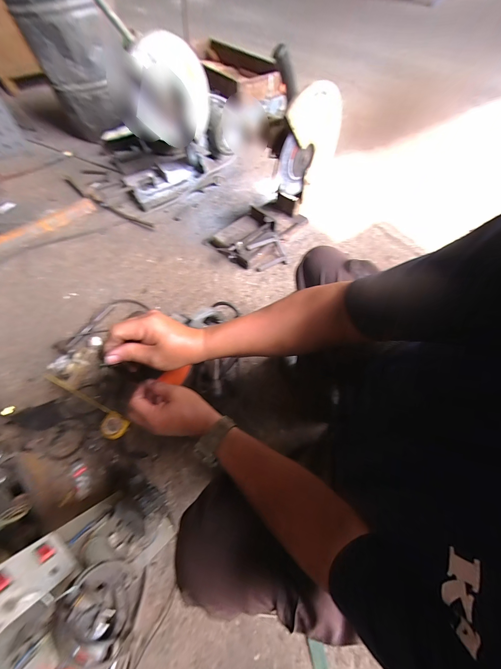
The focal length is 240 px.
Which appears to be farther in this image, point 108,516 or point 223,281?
point 223,281

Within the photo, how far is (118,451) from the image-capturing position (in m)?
0.78

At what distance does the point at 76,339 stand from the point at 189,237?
711 millimetres

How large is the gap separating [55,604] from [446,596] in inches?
22.65

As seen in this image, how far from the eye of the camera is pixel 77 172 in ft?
4.92

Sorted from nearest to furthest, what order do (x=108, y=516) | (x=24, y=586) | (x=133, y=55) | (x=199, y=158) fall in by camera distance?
(x=24, y=586) → (x=108, y=516) → (x=133, y=55) → (x=199, y=158)

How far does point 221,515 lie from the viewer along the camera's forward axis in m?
0.33

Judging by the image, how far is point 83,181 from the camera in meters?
1.44

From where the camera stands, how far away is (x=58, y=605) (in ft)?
1.32

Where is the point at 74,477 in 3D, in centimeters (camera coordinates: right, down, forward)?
(-52.6, 42.8, 73.3)

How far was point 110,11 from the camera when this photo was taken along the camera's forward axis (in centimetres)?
85.8

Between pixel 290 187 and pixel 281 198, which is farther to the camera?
pixel 281 198

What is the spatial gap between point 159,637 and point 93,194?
1813 millimetres

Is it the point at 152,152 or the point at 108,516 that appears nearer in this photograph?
the point at 108,516

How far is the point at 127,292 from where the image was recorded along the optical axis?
109.9 cm

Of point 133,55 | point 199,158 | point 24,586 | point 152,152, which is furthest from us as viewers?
point 152,152

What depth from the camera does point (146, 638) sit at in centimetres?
58.3

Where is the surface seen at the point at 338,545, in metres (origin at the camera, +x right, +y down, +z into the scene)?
(0.101, 0.241, 0.280)

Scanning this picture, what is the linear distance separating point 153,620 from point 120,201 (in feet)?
5.58

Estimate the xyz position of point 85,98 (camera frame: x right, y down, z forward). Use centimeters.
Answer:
(-101.3, -144.2, 150.0)

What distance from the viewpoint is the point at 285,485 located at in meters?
0.33

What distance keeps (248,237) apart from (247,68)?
147.5 centimetres

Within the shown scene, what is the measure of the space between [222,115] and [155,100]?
0.35 m
